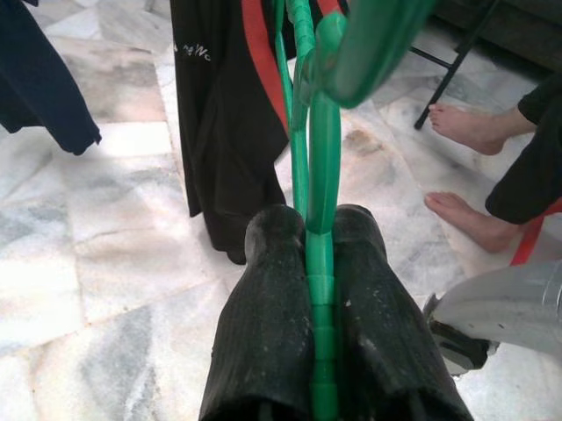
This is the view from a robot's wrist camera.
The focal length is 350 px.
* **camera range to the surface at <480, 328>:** 0.378 m.
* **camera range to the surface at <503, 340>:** 0.365 m.
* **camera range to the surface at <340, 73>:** 0.072 m.
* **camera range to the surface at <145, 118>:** 0.984 m.
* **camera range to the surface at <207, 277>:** 0.825 m.
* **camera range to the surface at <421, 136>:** 1.073 m.
